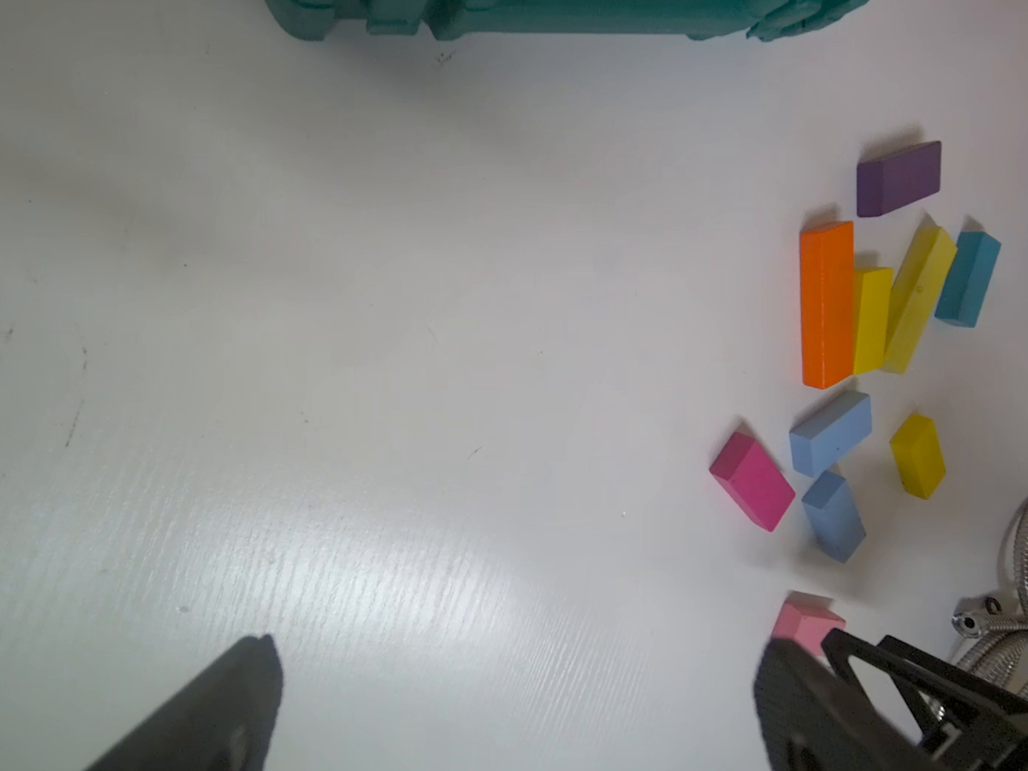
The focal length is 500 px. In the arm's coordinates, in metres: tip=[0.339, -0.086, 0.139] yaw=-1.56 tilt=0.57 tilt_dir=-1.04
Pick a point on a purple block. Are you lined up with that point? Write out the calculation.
Purple block: pixel (899, 179)
Spot straight below the gripper: (373, 460)
Offset right in the picture ≈ 0.308 m
Offset up in the picture ≈ 0.120 m
Picture right, in the arm's axes = (cos(yaw), sin(yaw)) = (cos(-1.56), sin(-1.56)) = (0.011, -1.000)
Picture up, in the arm's axes = (-sin(yaw), cos(yaw)) = (1.000, 0.011)
Move = offset right × picture right + offset up × picture up = 0.308 × (0.011, -1.000) + 0.120 × (1.000, 0.011) = (0.123, -0.307) m
New position = tip + move = (0.339, -0.086) + (0.123, -0.307) = (0.462, -0.393) m
Distance to move = √(0.123² + (-0.307)²) = 0.331 m
Lined up (within 0.02 m)? 0.331 ≥ 0.02, so no
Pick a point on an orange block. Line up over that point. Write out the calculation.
Orange block: pixel (825, 313)
Spot straight below the gripper: (373, 460)
Offset right in the picture ≈ 0.256 m
Offset up in the picture ≈ 0.047 m
Picture right, in the arm's axes = (cos(yaw), sin(yaw)) = (cos(-1.56), sin(-1.56)) = (0.011, -1.000)
Picture up, in the arm's axes = (-sin(yaw), cos(yaw)) = (1.000, 0.011)
Move = offset right × picture right + offset up × picture up = 0.256 × (0.011, -1.000) + 0.047 × (1.000, 0.011) = (0.050, -0.255) m
New position = tip + move = (0.339, -0.086) + (0.050, -0.255) = (0.389, -0.341) m
Distance to move = √(0.050² + (-0.255)²) = 0.260 m
Lined up already (within 0.02 m)? 0.260 ≥ 0.02, so no
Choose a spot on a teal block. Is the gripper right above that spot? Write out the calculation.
Teal block: pixel (968, 278)
Spot straight below the gripper: (373, 460)
Offset right in the picture ≈ 0.412 m
Offset up in the picture ≈ 0.065 m
Picture right, in the arm's axes = (cos(yaw), sin(yaw)) = (cos(-1.56), sin(-1.56)) = (0.011, -1.000)
Picture up, in the arm's axes = (-sin(yaw), cos(yaw)) = (1.000, 0.011)
Move = offset right × picture right + offset up × picture up = 0.412 × (0.011, -1.000) + 0.065 × (1.000, 0.011) = (0.070, -0.411) m
New position = tip + move = (0.339, -0.086) + (0.070, -0.411) = (0.409, -0.497) m
Distance to move = √(0.070² + (-0.411)²) = 0.417 m
Lined up (within 0.02 m)? 0.417 ≥ 0.02, so no
